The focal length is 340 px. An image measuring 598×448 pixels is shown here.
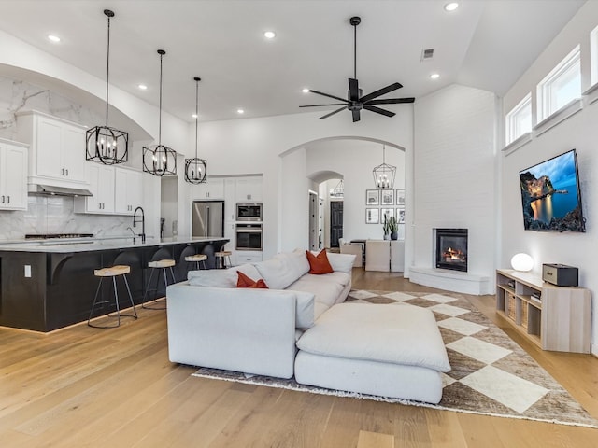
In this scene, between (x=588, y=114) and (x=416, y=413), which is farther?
(x=588, y=114)

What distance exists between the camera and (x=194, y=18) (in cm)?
408

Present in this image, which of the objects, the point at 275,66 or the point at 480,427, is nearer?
the point at 480,427

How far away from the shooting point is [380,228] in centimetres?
1056

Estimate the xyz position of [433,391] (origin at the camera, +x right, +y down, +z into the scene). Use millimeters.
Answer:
(851, 1065, 2127)

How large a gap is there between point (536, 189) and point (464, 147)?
220 cm

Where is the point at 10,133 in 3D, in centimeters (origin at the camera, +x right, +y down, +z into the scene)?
(-447, -141, 520)

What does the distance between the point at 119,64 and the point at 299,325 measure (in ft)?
17.0

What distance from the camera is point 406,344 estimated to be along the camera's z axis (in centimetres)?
218

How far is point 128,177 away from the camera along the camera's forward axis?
7.09 meters

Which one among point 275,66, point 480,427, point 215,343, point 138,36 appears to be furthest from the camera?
point 275,66

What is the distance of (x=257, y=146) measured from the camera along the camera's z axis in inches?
308

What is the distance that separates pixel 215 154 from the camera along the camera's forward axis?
8062 millimetres

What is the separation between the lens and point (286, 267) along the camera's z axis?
4.12 metres

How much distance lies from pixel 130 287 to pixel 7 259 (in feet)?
4.54

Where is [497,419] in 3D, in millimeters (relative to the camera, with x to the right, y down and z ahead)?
(1186, 1169, 2002)

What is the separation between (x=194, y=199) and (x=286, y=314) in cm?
648

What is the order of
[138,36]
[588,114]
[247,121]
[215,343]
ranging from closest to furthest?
1. [215,343]
2. [588,114]
3. [138,36]
4. [247,121]

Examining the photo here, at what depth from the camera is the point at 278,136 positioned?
7680 millimetres

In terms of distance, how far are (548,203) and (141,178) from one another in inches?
289

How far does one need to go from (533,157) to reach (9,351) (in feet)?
19.9

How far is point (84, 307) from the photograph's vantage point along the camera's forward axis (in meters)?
3.98

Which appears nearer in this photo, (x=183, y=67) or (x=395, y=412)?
(x=395, y=412)
